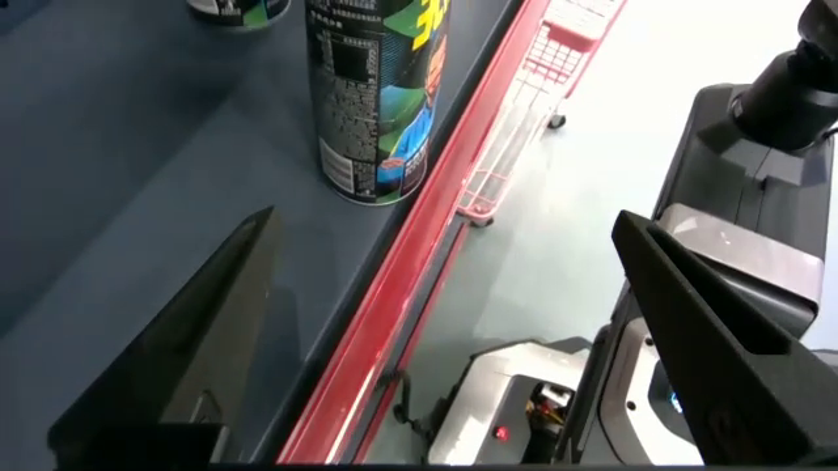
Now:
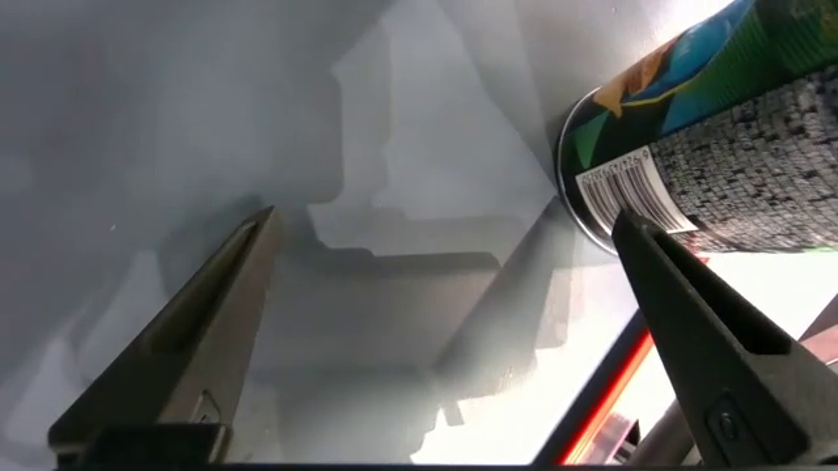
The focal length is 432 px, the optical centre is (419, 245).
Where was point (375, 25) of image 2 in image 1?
[231, 97]
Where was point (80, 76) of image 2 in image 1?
[78, 149]
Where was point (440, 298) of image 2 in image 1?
[285, 212]
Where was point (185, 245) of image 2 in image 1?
[139, 213]
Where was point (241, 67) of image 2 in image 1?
[162, 129]
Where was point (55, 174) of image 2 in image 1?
[67, 194]
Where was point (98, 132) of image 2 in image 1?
[88, 171]
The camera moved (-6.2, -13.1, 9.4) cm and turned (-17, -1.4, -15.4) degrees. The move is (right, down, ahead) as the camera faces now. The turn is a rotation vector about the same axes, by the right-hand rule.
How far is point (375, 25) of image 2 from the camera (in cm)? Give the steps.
Same point in image 1: (231, 97)
Lens distortion: small
Without the rotation = (231, 97) rotated by (17, 1.4, 15.4) degrees = (283, -119)
Disparity in y = -119 - 25 = -144 px
Pixels from centre = -119 - 245 = -364 px
Depth = (focal length × move down - pixels from centre × move ahead) / disparity = (432 × (-13.1) - (-364) × 9.4) / (-144) = (-5659.2 - (-3421.6)) / (-144) = -2237.6 / (-144) = 15.5 cm
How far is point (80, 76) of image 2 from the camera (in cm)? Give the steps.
Same point in image 1: (78, 149)
Lens distortion: small
Without the rotation = (78, 149) rotated by (17, 1.4, 15.4) degrees = (104, -99)
Disparity in y = -99 - 76 = -175 px
Pixels from centre = -99 - 245 = -344 px
Depth = (focal length × move down - pixels from centre × move ahead) / disparity = (432 × (-13.1) - (-344) × 9.4) / (-175) = (-5659.2 - (-3233.6)) / (-175) = -2425.6 / (-175) = 13.9 cm
